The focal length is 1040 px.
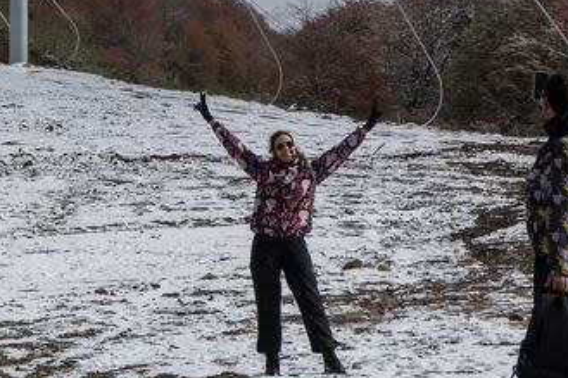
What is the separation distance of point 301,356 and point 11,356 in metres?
2.69

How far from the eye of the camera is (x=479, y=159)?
25725mm

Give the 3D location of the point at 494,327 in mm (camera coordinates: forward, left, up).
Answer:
(9917, -1989, -1295)

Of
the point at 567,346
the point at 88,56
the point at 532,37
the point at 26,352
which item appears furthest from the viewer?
the point at 88,56

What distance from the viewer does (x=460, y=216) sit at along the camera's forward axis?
1894cm

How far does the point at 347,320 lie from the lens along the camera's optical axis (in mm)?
11033

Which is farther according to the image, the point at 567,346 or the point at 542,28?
the point at 542,28

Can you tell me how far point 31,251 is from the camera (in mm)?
17058

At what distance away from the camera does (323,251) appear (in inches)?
635

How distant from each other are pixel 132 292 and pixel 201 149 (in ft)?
44.5

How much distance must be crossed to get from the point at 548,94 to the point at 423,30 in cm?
5647

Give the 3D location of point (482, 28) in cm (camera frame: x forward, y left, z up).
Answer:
(5082, -983, 793)

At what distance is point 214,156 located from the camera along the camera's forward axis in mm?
26174

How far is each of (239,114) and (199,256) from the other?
55.9ft

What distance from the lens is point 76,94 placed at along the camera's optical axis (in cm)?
3520

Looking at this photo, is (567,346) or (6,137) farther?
(6,137)

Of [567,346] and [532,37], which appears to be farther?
[532,37]

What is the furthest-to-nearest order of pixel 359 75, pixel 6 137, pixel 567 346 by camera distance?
pixel 359 75 → pixel 6 137 → pixel 567 346

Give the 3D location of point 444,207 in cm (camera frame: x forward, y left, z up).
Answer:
(1981, -305, -36)

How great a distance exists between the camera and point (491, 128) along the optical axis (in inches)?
1799

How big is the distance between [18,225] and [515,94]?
3303 cm

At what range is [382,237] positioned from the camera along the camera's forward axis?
1731 centimetres

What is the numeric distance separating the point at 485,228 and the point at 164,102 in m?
19.2
